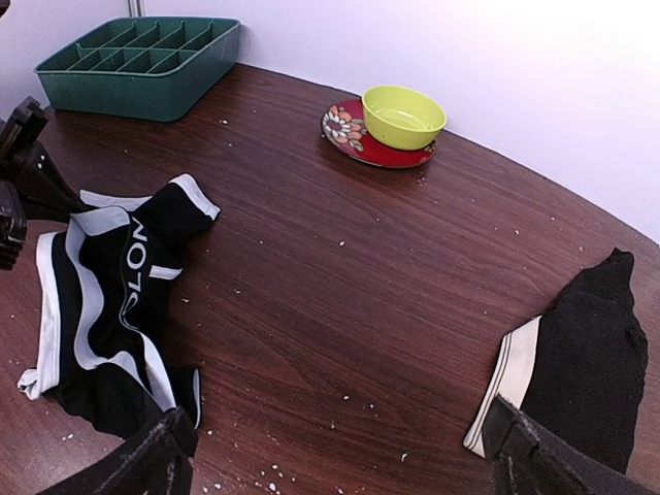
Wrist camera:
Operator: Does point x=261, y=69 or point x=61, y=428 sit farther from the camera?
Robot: Point x=261, y=69
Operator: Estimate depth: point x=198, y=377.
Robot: ~24.5 cm
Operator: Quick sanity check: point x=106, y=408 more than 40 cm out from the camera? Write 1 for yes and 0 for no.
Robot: 0
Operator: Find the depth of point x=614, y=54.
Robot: ~31.2 cm
